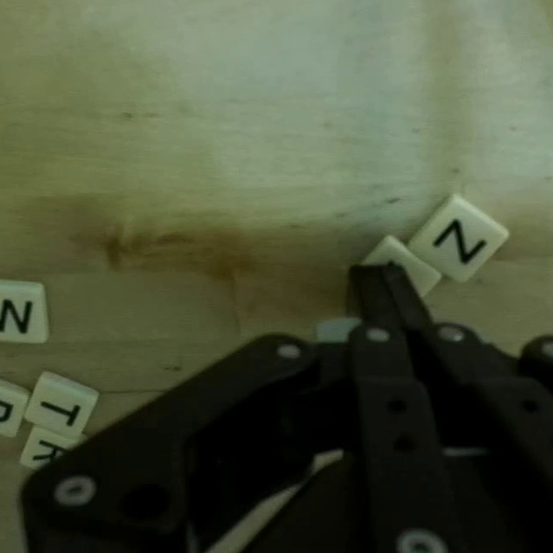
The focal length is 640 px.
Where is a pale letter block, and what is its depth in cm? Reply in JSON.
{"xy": [416, 270], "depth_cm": 17.2}
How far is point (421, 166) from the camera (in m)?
0.160
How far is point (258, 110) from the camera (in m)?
0.155
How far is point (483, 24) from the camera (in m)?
0.144
